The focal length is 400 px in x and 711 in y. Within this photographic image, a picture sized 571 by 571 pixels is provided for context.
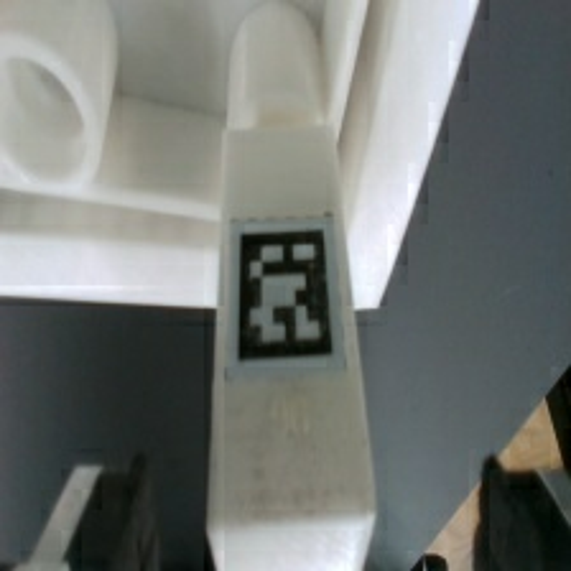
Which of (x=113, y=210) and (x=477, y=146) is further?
(x=477, y=146)

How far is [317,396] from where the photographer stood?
3.18 inches

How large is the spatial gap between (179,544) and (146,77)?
29.2 centimetres

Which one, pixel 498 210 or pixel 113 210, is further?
pixel 498 210

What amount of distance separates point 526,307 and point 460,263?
51mm

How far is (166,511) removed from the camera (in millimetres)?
329

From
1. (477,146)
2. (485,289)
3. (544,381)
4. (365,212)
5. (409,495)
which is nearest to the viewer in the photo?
(365,212)

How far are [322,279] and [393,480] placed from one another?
26.2 cm

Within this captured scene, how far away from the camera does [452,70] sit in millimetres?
111

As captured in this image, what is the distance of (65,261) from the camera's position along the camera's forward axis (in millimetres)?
137

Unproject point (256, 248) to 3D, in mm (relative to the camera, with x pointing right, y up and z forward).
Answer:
(-8, 4, 94)

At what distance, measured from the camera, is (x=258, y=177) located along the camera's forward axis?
0.333 ft

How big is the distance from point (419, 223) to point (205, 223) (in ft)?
0.32

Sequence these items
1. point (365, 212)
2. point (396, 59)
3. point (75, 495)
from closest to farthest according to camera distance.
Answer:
1. point (75, 495)
2. point (396, 59)
3. point (365, 212)

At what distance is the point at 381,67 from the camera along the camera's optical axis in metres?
0.11

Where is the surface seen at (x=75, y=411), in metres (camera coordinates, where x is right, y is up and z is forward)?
(-0.130, -0.045, 0.245)

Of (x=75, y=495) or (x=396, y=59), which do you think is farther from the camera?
(x=396, y=59)

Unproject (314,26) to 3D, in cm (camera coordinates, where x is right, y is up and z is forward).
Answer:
(0.8, 4.7, 13.3)

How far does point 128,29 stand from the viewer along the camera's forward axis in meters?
0.13

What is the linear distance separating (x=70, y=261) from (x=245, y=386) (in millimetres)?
88

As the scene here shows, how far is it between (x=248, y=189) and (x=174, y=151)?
49mm

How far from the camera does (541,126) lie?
0.525 feet

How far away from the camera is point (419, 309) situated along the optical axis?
0.21 meters
